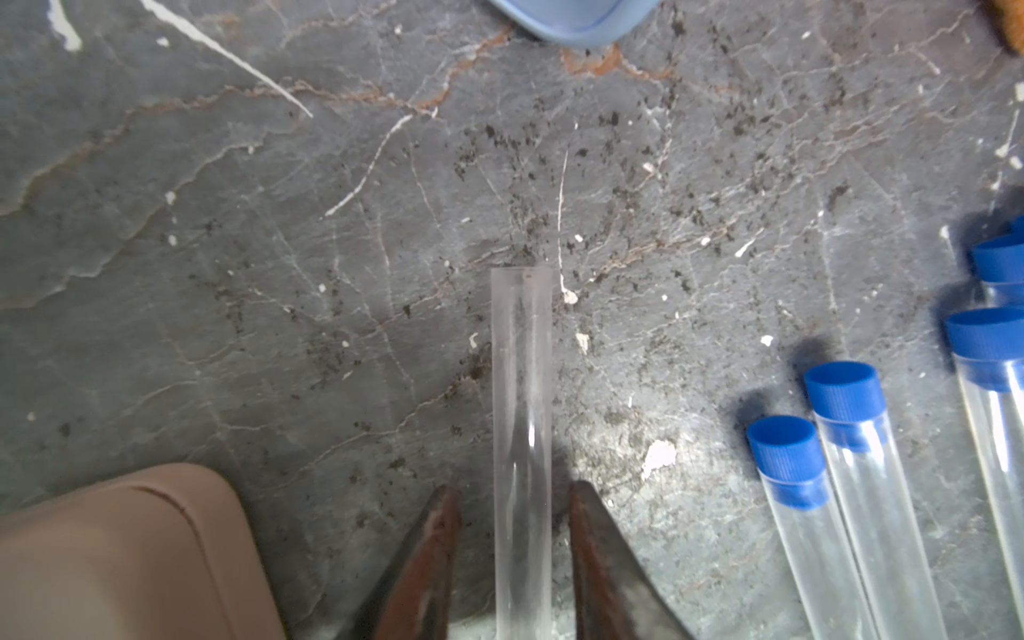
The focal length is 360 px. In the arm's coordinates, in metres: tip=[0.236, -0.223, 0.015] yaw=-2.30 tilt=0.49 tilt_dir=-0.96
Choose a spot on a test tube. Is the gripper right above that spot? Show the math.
Test tube: pixel (517, 545)
Where the gripper would land: (511, 504)
Offset right in the picture ~ 0.002 m
Offset up in the picture ~ -0.011 m
Picture right, in the arm's axes = (cos(yaw), sin(yaw)) = (cos(-2.30), sin(-2.30)) = (-0.666, -0.746)
Picture up, in the arm's axes = (-sin(yaw), cos(yaw)) = (0.746, -0.666)
Move = offset right * picture right + offset up * picture up = 0.002 * (-0.666, -0.746) + (-0.011) * (0.746, -0.666) = (-0.010, 0.006) m
Target = tip + move = (0.236, -0.223) + (-0.010, 0.006) = (0.226, -0.217) m
Distance to move = sqrt((-0.010)**2 + 0.006**2) = 0.012 m
Lined up (within 0.02 m)? 0.012 < 0.02, so yes
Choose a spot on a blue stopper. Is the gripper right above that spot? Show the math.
Blue stopper: pixel (784, 436)
Where the gripper would land: (511, 504)
Offset right in the picture ~ 0.073 m
Offset up in the picture ~ 0.017 m
Picture right, in the arm's axes = (cos(yaw), sin(yaw)) = (cos(-2.30), sin(-2.30)) = (-0.666, -0.746)
Picture up, in the arm's axes = (-sin(yaw), cos(yaw)) = (0.746, -0.666)
Move = offset right * picture right + offset up * picture up = 0.073 * (-0.666, -0.746) + 0.017 * (0.746, -0.666) = (-0.036, -0.066) m
Target = tip + move = (0.236, -0.223) + (-0.036, -0.066) = (0.200, -0.289) m
Distance to move = sqrt((-0.036)**2 + (-0.066)**2) = 0.075 m
Lined up (within 0.02 m)? 0.075 >= 0.02, so no
